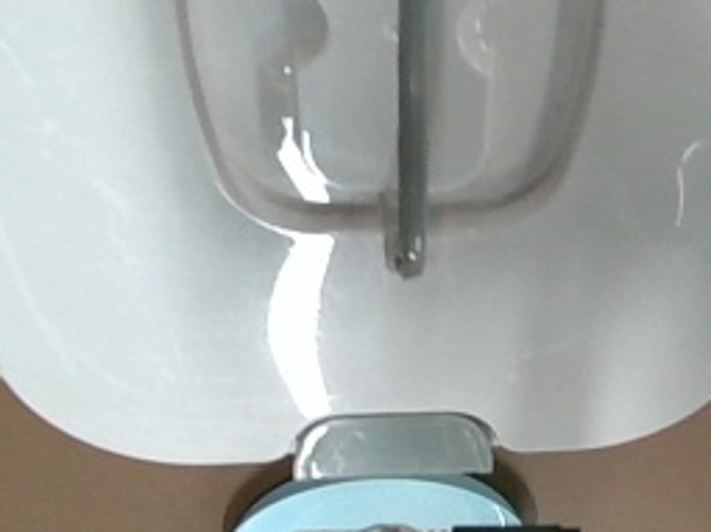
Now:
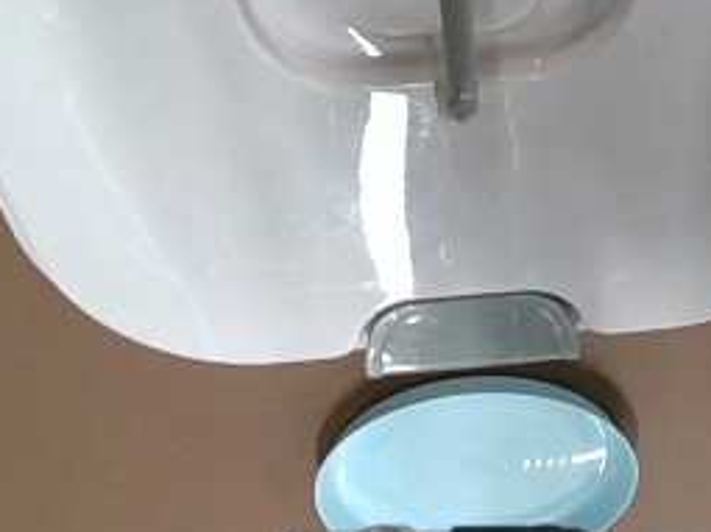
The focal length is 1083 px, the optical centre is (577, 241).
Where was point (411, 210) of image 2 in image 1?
[350, 336]
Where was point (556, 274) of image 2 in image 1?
[477, 398]
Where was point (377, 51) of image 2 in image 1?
[335, 202]
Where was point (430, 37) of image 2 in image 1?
[383, 194]
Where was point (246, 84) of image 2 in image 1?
[211, 223]
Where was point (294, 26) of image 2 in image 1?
[260, 177]
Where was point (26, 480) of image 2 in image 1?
out of view
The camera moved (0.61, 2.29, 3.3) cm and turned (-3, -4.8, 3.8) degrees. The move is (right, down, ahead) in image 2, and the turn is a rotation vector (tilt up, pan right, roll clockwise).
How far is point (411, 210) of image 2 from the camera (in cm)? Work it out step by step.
Match in image 1: (350, 336)
Lens distortion: small
Without the rotation = (350, 336) rotated by (3, 4.8, -3.8) degrees = (449, 290)
Parallax in y = 290 - 210 = 80 px
Pixels from centre = 290 - 241 = 49 px
Depth = (focal length * move down - pixels from centre * move ahead) / parallax = (1083 * 2.29 - 49 * 3.3) / 80 = (2480.07 - 161.7) / 80 = 2318.37 / 80 = 29.0 cm
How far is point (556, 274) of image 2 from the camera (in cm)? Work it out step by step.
Match in image 1: (477, 398)
Lens distortion: small
Without the rotation = (477, 398) rotated by (3, 4.8, -3.8) degrees = (577, 343)
Parallax in y = 343 - 274 = 69 px
Pixels from centre = 343 - 241 = 102 px
Depth = (focal length * move down - pixels from centre * move ahead) / parallax = (1083 * 2.29 - 102 * 3.3) / 69 = (2480.07 - 336.6) / 69 = 2143.47 / 69 = 31.1 cm
